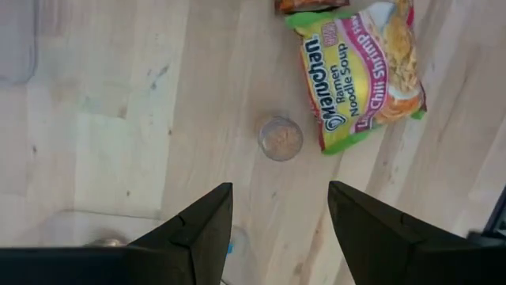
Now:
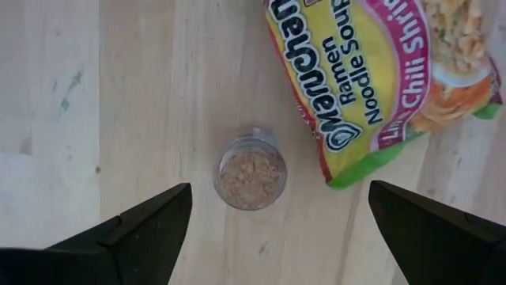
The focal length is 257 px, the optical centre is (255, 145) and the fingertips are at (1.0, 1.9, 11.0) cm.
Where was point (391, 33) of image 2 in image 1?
[368, 66]
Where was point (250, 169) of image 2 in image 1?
[284, 136]
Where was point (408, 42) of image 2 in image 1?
[376, 72]
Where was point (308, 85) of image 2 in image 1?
[319, 90]
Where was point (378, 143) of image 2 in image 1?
[355, 129]
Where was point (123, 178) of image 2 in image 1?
[187, 139]
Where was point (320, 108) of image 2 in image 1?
[324, 104]
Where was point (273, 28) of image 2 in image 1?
[303, 55]
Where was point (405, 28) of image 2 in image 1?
[375, 65]
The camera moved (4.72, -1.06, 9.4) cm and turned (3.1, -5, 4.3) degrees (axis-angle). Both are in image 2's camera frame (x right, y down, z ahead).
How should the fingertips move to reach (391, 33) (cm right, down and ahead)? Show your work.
Match in image 1: (368, 66)
Lens distortion: small
Corrected for the turn = (368, 66) rotated by (-3.1, 5, -4.3) degrees = (388, 69)
Shift in y = 69 − 33 = 36 px
Pixels from centre = 69 − 145 = -76 px
Depth = (focal length × move down − pixels from centre × move ahead) ÷ shift = (257 × (-1.06) − (-76) × 9.4) ÷ 36 = (-272.42 − (-714.4)) ÷ 36 = 441.98 ÷ 36 = 12.3 cm
Right of the camera = (x − centre x) × depth ÷ focal length = (391 − 255) × 12.3 ÷ 257 = 6.5 cm
Down from the camera = (y − centre y) × depth ÷ focal length = (33 − 145) × 12.3 ÷ 257 = -5.4 cm
Offset = (right, down, depth) − fingertips = (6.5, -5.4, 12.3) − (1.0, 1.9, 11.0) = (5.5, -7.3, 1.3) cm
Between the fingers? no
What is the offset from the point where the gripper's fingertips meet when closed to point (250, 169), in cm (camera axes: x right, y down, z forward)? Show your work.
Match in image 1: (284, 136)
Lens distortion: small
Corrected for the turn = (284, 136) rotated by (-3.1, 5, -4.3) degrees = (307, 147)
Shift in x = 307 − 250 = 57 px
Pixels from centre = 307 − 255 = 52 px
Depth = (focal length × move right − pixels from centre × move ahead) ÷ shift = (257 × 4.72 − 52 × 9.4) ÷ 57 = (1213.04 − 488.8) ÷ 57 = 724.24 ÷ 57 = 12.7 cm
Right of the camera = (x − centre x) × depth ÷ focal length = (250 − 255) × 12.7 ÷ 257 = -0.2 cm
Down from the camera = (y − centre y) × depth ÷ focal length = (169 − 145) × 12.7 ÷ 257 = 1.2 cm
Offset = (right, down, depth) − fingertips = (-0.2, 1.2, 12.7) − (1.0, 1.9, 11.0) = (-1.2, -0.7, 1.7) cm
Between the fingers? no
